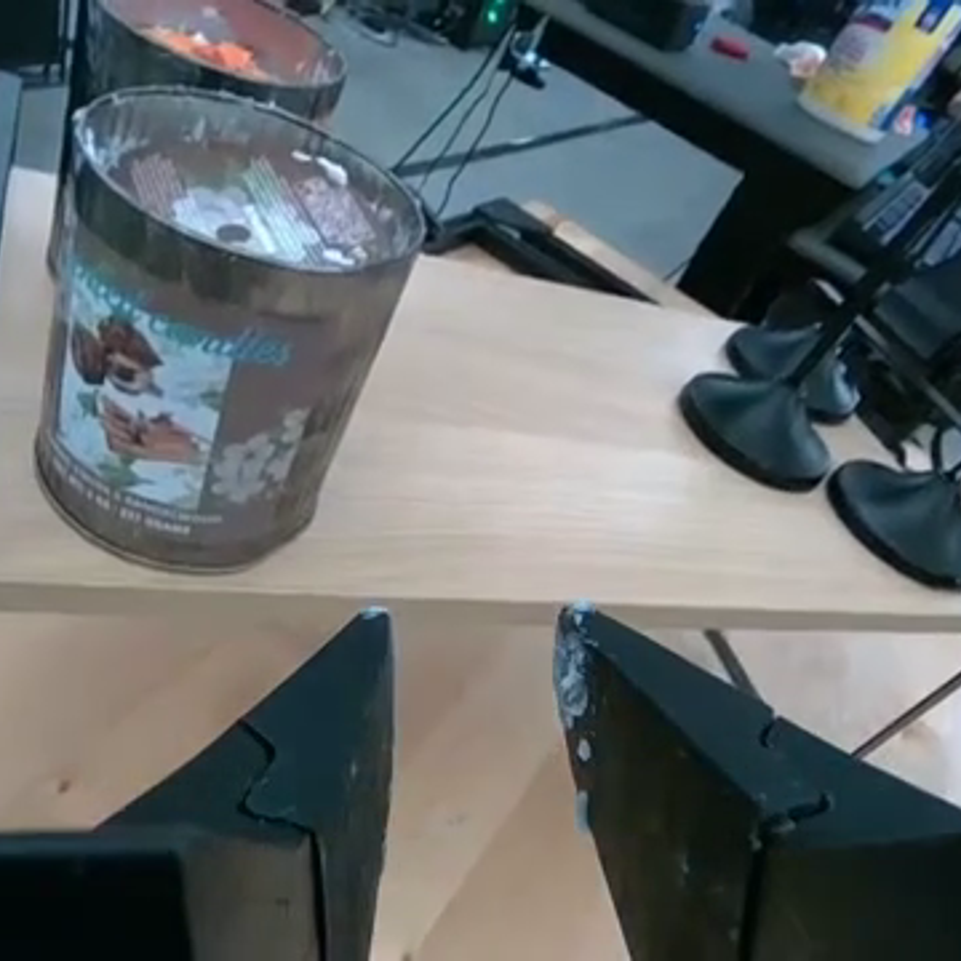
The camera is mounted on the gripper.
Per the wrist feed, pointing the jaws at the grey jar needs a move up.
In the left-right direction, the grey jar is displaced from the claw by 42 millimeters left.
In the gripper's forward direction, the gap from the tips to the grey jar measures 69 millimeters.
